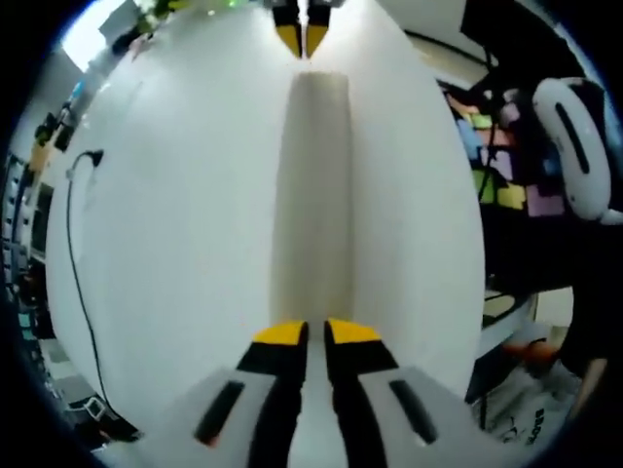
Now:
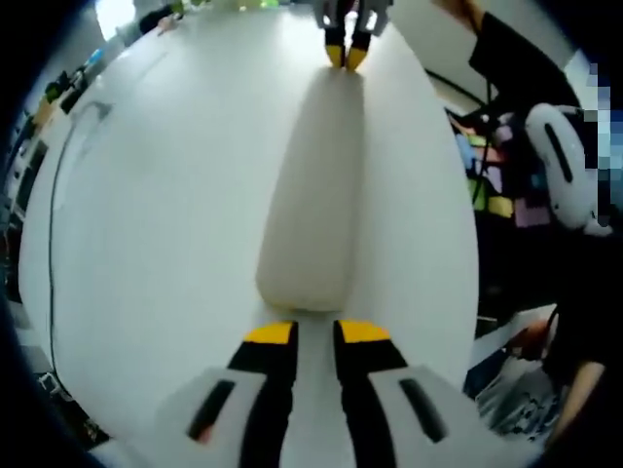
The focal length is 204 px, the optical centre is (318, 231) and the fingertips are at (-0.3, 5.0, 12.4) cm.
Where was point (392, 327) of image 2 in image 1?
[396, 332]
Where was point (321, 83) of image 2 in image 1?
[304, 82]
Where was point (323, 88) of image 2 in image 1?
[307, 87]
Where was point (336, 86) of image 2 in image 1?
[319, 84]
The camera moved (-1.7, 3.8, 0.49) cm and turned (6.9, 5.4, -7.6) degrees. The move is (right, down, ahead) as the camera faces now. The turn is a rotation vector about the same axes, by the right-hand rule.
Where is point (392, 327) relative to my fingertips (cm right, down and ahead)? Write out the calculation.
In image 1: (396, 332)
Lens distortion: too large to triangulate
Depth ~ 13.7 cm
Right of the camera ~ 5.7 cm
Down from the camera ~ 7.4 cm
Offset = (right, down, depth) - fingertips = (5.7, 7.4, 13.7) - (-0.3, 5.0, 12.4) = (6.0, 2.4, 1.3) cm
Between the fingers? no
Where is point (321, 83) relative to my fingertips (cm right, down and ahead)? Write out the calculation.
In image 1: (304, 82)
Lens distortion: too large to triangulate
Depth ~ 16.2 cm
Right of the camera ~ 0.3 cm
Down from the camera ~ -14.5 cm
Offset = (right, down, depth) - fingertips = (0.3, -14.5, 16.2) - (-0.3, 5.0, 12.4) = (0.6, -19.5, 3.8) cm
Between the fingers? no
